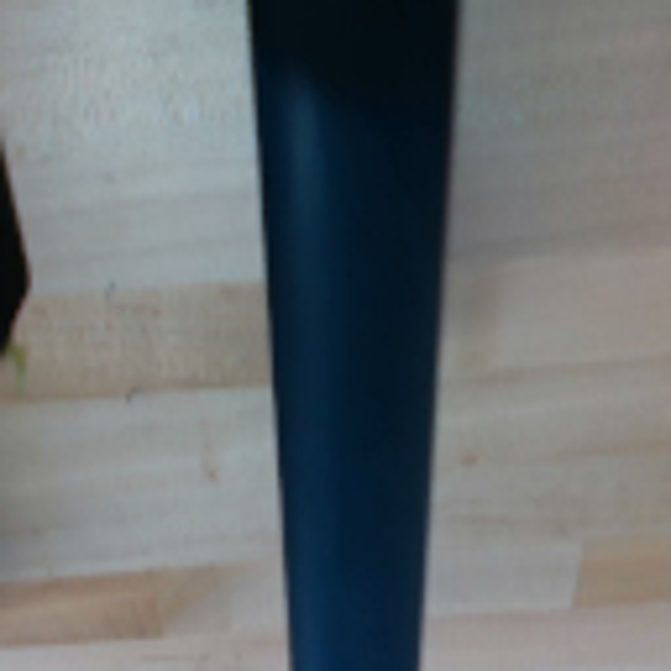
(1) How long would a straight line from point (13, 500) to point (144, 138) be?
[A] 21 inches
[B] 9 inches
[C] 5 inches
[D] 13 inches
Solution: C
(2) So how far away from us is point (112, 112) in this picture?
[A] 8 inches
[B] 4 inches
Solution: A
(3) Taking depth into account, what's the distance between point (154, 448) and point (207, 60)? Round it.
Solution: 5 inches
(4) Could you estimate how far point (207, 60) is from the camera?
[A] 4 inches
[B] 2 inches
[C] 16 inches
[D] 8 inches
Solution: D
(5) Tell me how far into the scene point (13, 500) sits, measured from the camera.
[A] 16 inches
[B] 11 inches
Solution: B
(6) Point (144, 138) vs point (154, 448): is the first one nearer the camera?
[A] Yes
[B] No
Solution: A
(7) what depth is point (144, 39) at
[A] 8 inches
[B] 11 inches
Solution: A
